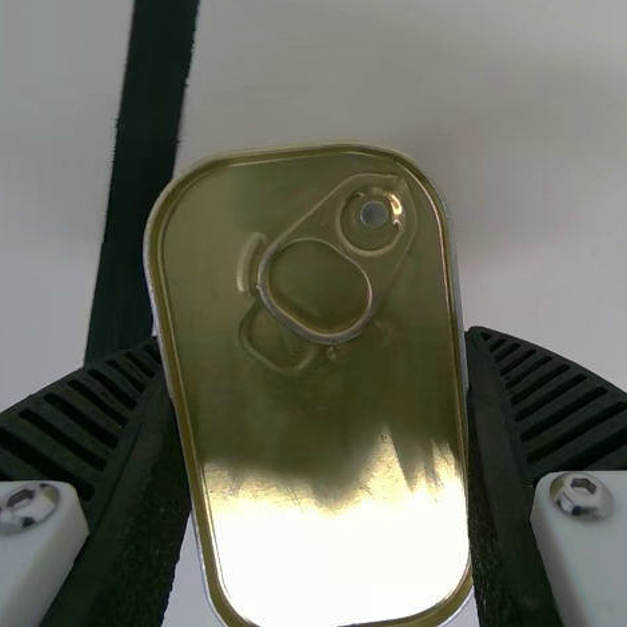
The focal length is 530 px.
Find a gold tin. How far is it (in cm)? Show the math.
Pixel: (302, 266)
Opposite edges: (174, 404), (463, 377)
Apparent span = √((463 - 174)² + (404 - 377)²) = 290 px
Actual span ≈ 5.3 cm
Distance = focal length × actual span / apparent span = 530 × 5.3 / 290 = 9.7 cm
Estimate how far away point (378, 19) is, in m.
0.166
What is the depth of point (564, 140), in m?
0.176
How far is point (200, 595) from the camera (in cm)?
17.7
